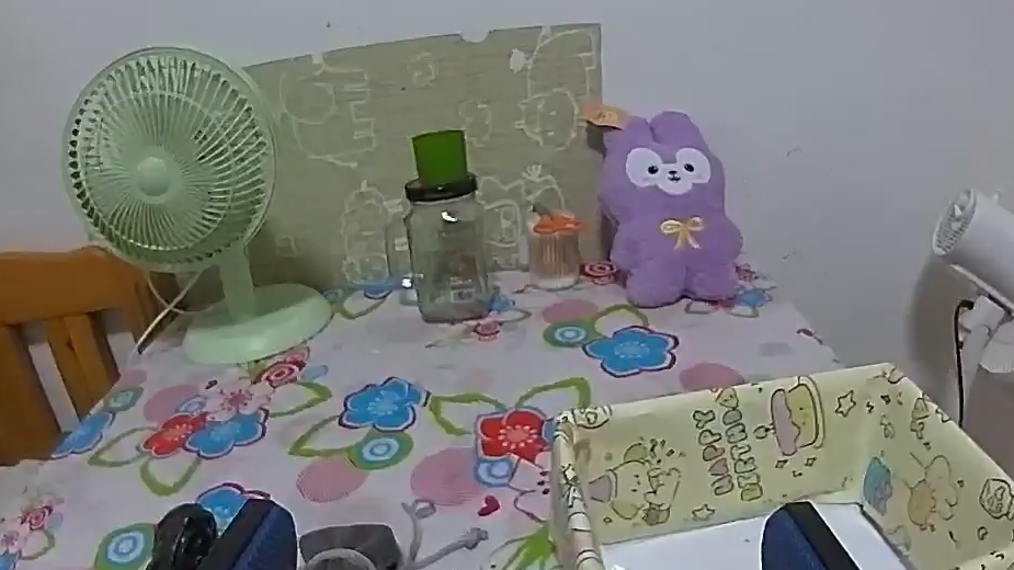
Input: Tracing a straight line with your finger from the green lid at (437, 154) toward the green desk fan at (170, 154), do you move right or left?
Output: Left
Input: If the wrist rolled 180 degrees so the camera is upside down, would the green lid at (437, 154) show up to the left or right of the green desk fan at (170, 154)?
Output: Left
